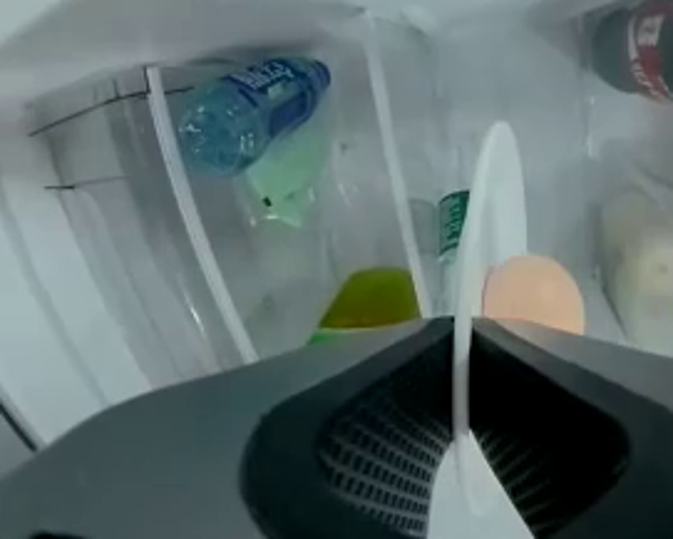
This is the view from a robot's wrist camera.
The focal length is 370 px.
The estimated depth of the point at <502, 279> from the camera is 13.3 cm.
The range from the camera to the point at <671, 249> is 29.7 cm.
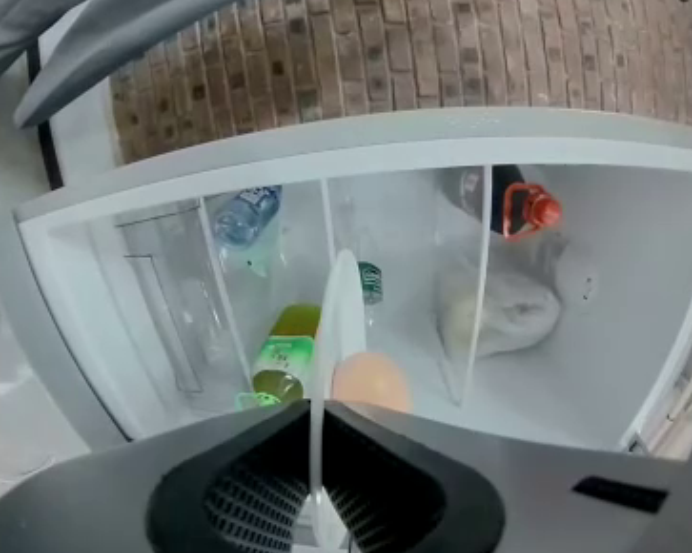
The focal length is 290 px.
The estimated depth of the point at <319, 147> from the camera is 18.2 cm.
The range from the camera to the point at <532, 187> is 29.3 cm.
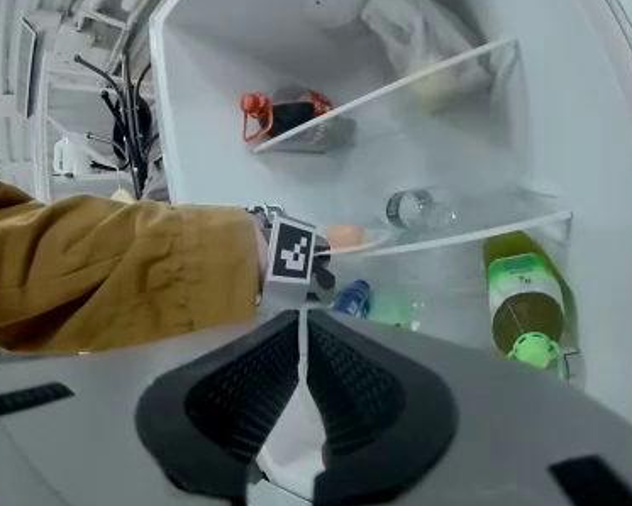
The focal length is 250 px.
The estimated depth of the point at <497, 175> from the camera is 45.0 cm.
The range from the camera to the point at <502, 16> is 17.7 cm.
